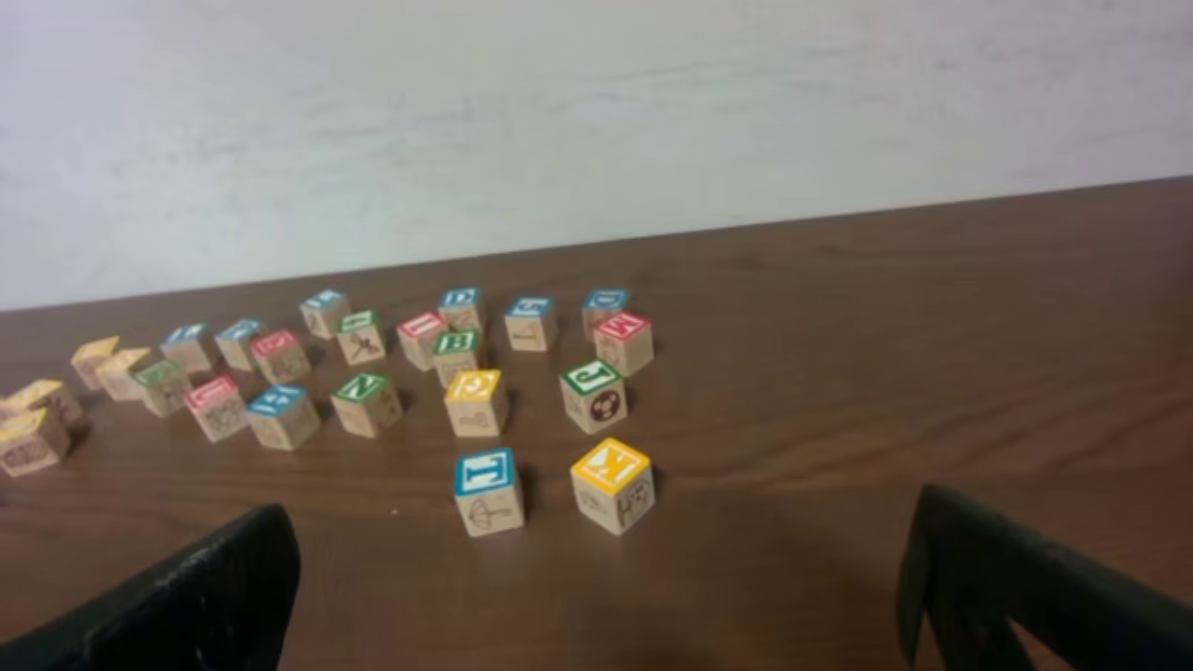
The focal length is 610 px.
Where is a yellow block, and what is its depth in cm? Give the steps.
Pixel: (616, 463)
Edge pixels: (590, 483), (631, 447)
Size in pixels = √((631 - 590)² + (483 - 447)²) = 55 px
Physical size ≈ 2.8 cm
Depth = focal length · physical size / size in pixels = 610 · 2.8 / 55 = 31.1 cm
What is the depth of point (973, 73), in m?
0.530
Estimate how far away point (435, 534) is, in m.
0.320
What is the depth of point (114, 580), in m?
0.323
